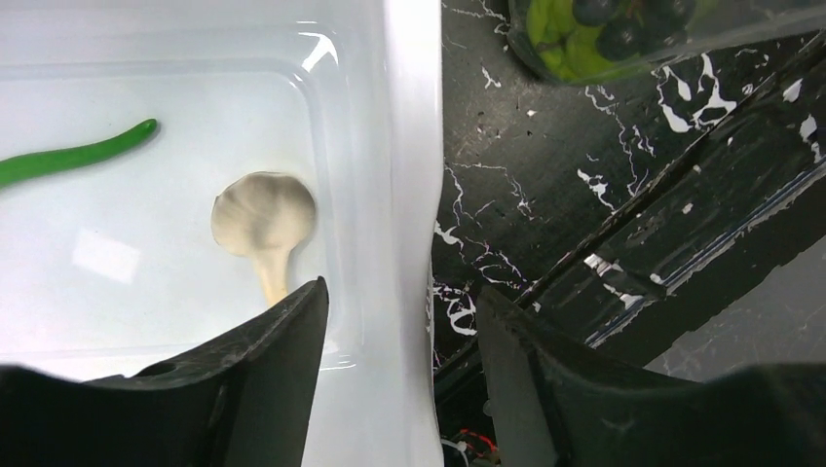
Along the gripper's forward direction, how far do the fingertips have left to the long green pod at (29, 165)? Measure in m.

I'd say 0.115 metres.

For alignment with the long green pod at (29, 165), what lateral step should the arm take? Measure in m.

I'd say 0.230 metres left.

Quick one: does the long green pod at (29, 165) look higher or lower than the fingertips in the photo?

In the photo, the long green pod at (29, 165) appears higher than the fingertips.

